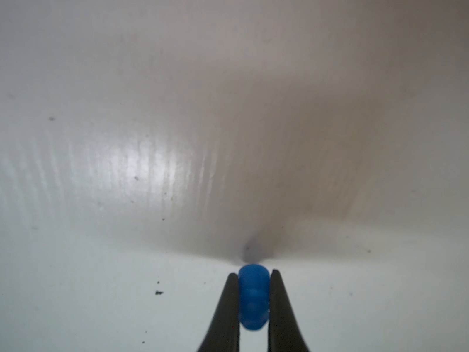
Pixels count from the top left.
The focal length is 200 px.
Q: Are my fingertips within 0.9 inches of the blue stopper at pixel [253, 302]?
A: Yes.
